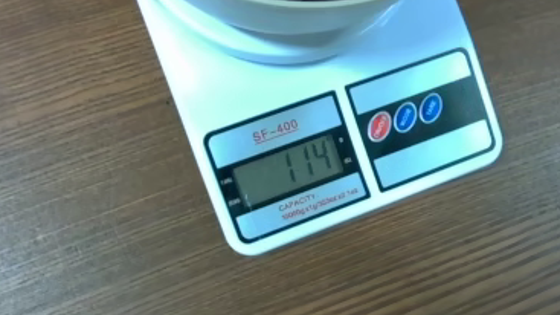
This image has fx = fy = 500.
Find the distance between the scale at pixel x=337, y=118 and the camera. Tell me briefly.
The camera is separated from the scale at pixel x=337, y=118 by 24 cm.
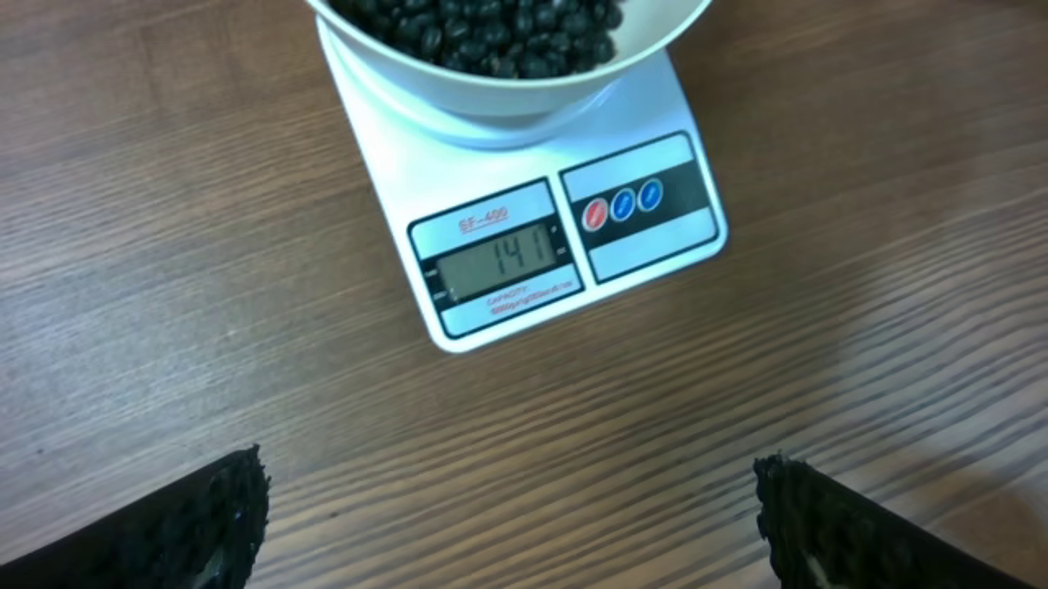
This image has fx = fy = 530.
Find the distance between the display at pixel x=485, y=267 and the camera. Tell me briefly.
The camera is separated from the display at pixel x=485, y=267 by 24 cm.
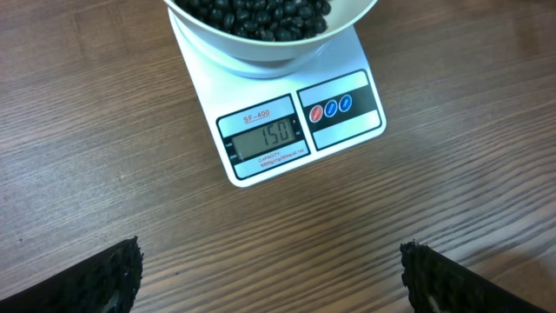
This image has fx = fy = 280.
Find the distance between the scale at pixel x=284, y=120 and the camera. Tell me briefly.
The camera is separated from the scale at pixel x=284, y=120 by 24 cm.
